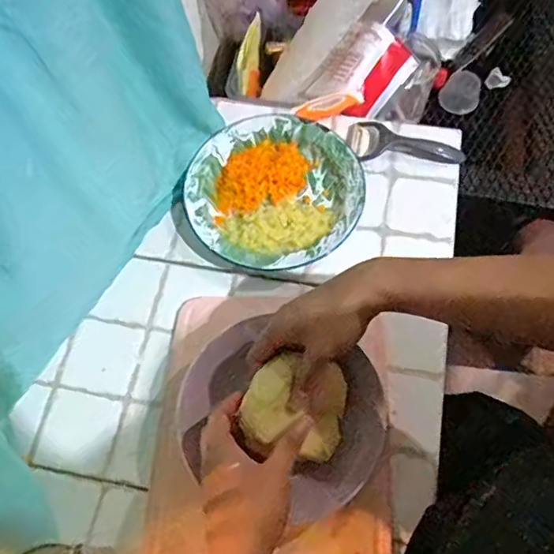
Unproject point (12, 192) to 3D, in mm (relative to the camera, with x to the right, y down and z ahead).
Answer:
(-175, -56, 356)

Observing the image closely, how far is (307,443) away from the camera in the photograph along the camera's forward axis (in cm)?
51.3

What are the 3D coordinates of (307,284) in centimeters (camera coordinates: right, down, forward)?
(3.5, 0.9, 62.5)

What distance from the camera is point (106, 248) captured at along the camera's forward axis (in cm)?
52.6

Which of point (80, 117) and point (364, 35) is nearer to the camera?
point (80, 117)

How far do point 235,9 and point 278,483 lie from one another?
0.680 meters

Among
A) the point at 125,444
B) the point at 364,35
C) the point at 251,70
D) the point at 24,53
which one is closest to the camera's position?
the point at 24,53

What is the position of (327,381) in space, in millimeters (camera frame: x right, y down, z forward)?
(50, 103, 533)

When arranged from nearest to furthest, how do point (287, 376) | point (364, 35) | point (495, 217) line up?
point (287, 376) → point (364, 35) → point (495, 217)

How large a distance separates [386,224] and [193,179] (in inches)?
9.49

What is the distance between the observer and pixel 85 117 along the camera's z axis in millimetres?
434

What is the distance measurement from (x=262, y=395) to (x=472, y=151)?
651 millimetres

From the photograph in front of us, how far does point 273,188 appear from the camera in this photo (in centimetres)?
66.4

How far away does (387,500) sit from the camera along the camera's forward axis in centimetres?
52.1

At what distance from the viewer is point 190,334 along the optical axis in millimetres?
603

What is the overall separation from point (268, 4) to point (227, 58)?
4.01 inches

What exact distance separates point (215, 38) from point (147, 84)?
32.4 cm

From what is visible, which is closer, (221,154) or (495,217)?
(221,154)

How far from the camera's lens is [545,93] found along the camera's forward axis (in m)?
0.981

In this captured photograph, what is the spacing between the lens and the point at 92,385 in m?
0.588

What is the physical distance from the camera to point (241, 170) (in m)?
0.671

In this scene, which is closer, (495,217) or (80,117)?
(80,117)

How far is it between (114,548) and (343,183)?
46.3cm
